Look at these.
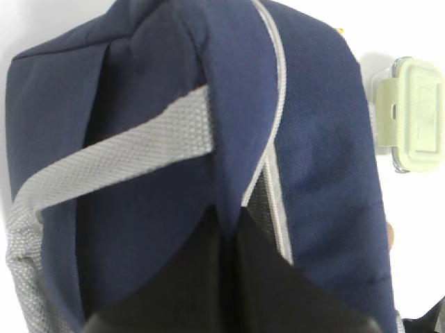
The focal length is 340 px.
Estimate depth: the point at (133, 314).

The depth is 6.0 cm.

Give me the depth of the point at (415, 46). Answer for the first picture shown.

Estimated at 53.0 cm.

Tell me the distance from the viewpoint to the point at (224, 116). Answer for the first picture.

Somewhere near 10.7 cm.

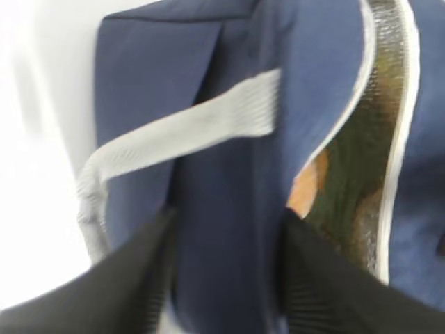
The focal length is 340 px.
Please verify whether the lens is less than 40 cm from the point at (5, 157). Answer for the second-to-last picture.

yes

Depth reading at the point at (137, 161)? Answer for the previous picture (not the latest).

Roughly 11.6 cm from the viewpoint.

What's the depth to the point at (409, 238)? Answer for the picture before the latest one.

Around 51.7 cm.

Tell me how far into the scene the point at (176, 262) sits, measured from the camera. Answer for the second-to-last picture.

I'd say 8.1 cm.

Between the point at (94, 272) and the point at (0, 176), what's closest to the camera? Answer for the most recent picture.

I'd say the point at (94, 272).

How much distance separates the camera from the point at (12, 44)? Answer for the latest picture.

23.6 cm or so.

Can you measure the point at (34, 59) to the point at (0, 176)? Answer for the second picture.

That's roughly 8.5 cm.

